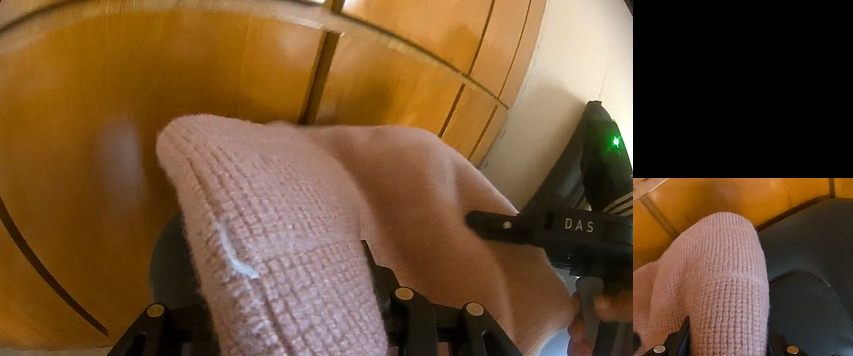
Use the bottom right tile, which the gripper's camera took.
Pixel (x=736, y=296) to the sweater near (x=724, y=303), how far in mm?
9 millimetres
Need depth of pixel (x=730, y=337) from the camera.
A: 45 millimetres
B: 26 millimetres
C: 79 millimetres
C
What's the depth to pixel (x=751, y=180)?
A: 69 millimetres
B: 131 millimetres
C: 247 millimetres
C
Estimate how far pixel (x=751, y=180) lies from pixel (x=726, y=192) in the physical scene.
A: 49 millimetres
B: 33 millimetres
A
Between pixel (x=726, y=192) and the sweater near (x=724, y=303), which is at greater depth?
A: the sweater near (x=724, y=303)
B: pixel (x=726, y=192)
B
How far into the scene is pixel (x=844, y=183), counting from the camera?
A: 299 millimetres
B: 584 millimetres
C: 1142 millimetres
A
What's the camera's distance to pixel (x=736, y=296)?
A: 97 millimetres
B: 174 millimetres
C: 54 millimetres
D: 30 millimetres
A
